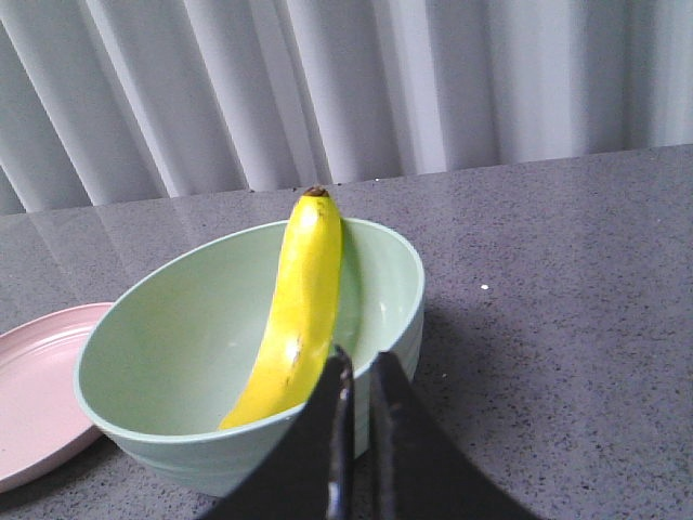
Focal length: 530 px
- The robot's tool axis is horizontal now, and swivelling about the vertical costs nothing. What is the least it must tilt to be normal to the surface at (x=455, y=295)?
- About 90°.
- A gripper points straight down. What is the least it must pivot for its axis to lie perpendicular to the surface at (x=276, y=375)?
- About 21°.
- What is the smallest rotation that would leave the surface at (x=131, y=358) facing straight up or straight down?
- About 70°.
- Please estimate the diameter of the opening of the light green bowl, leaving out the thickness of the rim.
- About 18.9 cm.
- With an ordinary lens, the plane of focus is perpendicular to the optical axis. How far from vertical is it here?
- About 29°.
